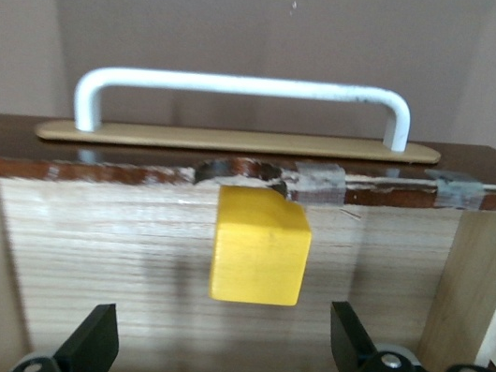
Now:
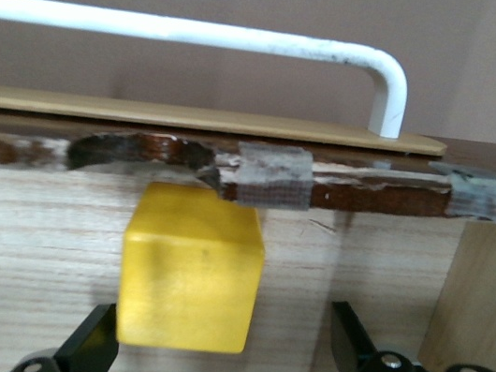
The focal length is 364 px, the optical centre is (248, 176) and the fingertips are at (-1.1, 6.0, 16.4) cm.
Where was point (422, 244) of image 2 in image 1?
[429, 225]
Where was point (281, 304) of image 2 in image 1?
[318, 274]
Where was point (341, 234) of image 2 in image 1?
[364, 220]
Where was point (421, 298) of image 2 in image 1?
[430, 268]
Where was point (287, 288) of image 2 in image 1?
[323, 262]
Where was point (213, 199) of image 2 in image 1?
[270, 197]
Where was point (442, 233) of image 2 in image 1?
[444, 217]
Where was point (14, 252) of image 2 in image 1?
[121, 239]
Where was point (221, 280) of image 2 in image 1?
[281, 254]
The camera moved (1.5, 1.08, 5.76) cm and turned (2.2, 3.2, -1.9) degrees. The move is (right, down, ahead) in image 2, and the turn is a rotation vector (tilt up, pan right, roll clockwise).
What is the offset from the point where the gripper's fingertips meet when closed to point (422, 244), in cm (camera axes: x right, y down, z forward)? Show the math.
Same point in image 1: (429, 225)
Lens distortion: small, but the point shifts too little to triangulate reliably
Estimated depth ≈ 18.7 cm
Right of the camera = (x − centre x) × depth ÷ focal length = (422 − 248) × 18.7 ÷ 364 = 8.9 cm
Down from the camera = (y − centre y) × depth ÷ focal length = (244 − 176) × 18.7 ÷ 364 = 3.5 cm
From the fingertips = (right, down, depth) − fingertips = (8.9, 3.5, 18.7) − (-1.1, 6.0, 16.4) = (10.0, -2.5, 2.3) cm
Is that point where the fingertips would close? no
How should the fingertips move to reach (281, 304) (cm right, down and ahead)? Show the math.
Same point in image 1: (318, 274)
Lens distortion: small
Without the rotation = (318, 274) rotated by (-2.2, -3.2, 1.9) degrees = (294, 290)
Parallax in y = 290 − 304 = -14 px
Pixels from centre = 290 − 176 = 114 px
Depth = (focal length × move down − pixels from centre × move ahead) ÷ parallax = (364 × 1.08 − 114 × 5.76) ÷ (-14) = (393.12 − 656.64) ÷ (-14) = -263.52 ÷ (-14) = 18.8 cm
Right of the camera = (x − centre x) × depth ÷ focal length = (281 − 248) × 18.8 ÷ 364 = 1.7 cm
Down from the camera = (y − centre y) × depth ÷ focal length = (304 − 176) × 18.8 ÷ 364 = 6.6 cm
From the fingertips = (right, down, depth) − fingertips = (1.7, 6.6, 18.8) − (-1.1, 6.0, 16.4) = (2.8, 0.6, 2.4) cm
Is that point where the fingertips would close? no
